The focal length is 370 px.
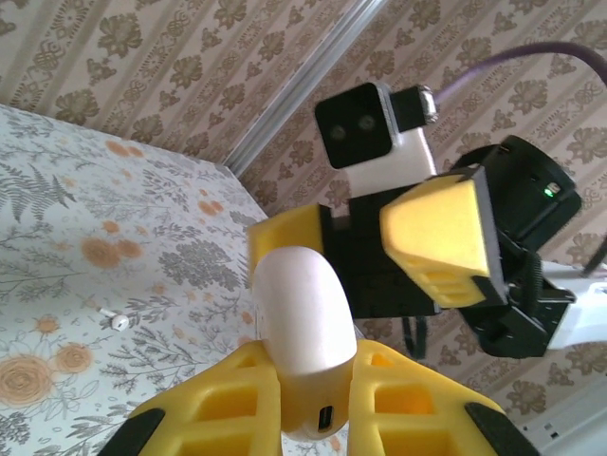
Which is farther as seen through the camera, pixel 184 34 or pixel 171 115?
pixel 171 115

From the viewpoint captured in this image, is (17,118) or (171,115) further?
(171,115)

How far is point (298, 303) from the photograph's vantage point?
3.17 inches

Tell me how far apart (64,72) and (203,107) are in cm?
27.6

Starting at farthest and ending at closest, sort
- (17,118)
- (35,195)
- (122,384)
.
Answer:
(17,118) > (35,195) > (122,384)

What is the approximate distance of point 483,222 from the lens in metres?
0.13

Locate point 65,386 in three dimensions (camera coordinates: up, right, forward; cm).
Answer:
(-12.8, -19.6, 29.7)

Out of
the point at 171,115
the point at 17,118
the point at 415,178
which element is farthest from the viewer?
the point at 171,115

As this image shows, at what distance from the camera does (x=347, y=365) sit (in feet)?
0.26

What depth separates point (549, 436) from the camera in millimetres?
406

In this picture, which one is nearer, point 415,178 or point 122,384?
point 415,178

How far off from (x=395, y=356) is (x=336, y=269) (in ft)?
0.41

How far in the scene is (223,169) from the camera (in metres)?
0.91

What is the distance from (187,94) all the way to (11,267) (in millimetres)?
481

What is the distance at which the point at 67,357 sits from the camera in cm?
31.5

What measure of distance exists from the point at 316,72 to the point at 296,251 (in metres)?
0.87

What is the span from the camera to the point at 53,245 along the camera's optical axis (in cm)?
38.8

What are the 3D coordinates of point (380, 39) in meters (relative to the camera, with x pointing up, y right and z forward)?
(0.428, 0.168, 0.832)

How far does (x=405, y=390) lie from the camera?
0.07 metres

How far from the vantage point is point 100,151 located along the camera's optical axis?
0.58m

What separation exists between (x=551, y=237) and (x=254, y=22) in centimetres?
64.3

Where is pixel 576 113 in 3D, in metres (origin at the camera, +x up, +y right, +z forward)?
(0.216, 0.506, 0.686)

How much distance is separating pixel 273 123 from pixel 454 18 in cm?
46.0
